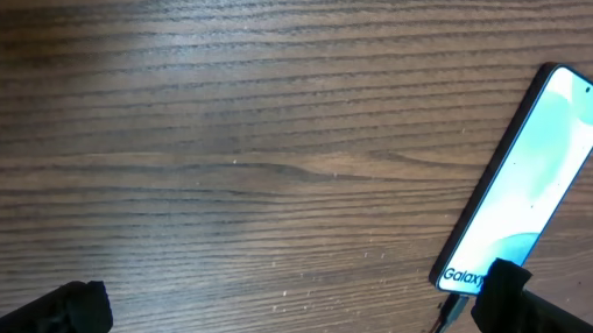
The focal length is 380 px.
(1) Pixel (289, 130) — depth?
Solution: ~18cm.
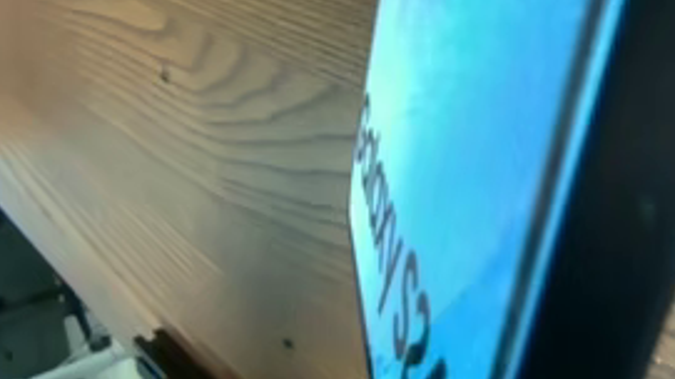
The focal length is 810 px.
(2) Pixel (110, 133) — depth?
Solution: ~49cm.
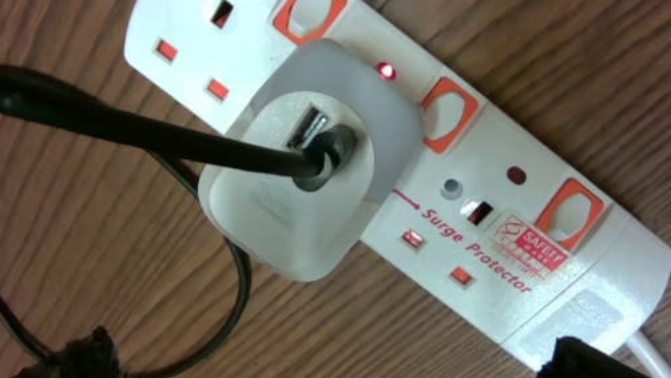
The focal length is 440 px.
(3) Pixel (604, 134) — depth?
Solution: ~15cm.
